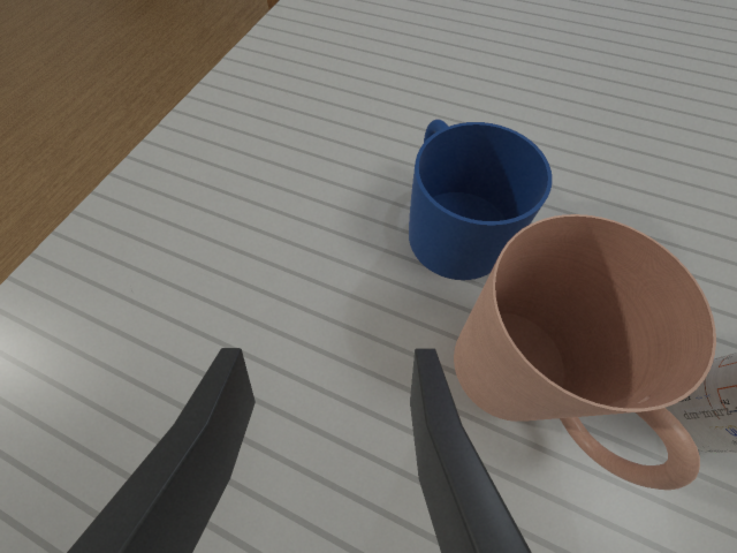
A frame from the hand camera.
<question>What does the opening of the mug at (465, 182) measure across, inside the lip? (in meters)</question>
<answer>0.084m</answer>
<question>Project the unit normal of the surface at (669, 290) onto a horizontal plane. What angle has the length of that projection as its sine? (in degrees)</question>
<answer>88°</answer>
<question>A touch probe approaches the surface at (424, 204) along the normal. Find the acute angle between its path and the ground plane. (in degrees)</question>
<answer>1°</answer>
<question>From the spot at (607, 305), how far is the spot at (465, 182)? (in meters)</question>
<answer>0.152m</answer>
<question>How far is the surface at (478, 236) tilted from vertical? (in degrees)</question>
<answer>0°</answer>
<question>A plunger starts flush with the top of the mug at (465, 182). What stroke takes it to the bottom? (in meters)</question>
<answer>0.072m</answer>
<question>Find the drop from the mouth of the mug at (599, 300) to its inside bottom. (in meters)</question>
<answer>0.117m</answer>
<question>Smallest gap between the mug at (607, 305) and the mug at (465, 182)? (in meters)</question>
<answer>0.025m</answer>
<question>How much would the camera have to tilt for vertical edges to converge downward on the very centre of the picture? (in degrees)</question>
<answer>27°</answer>
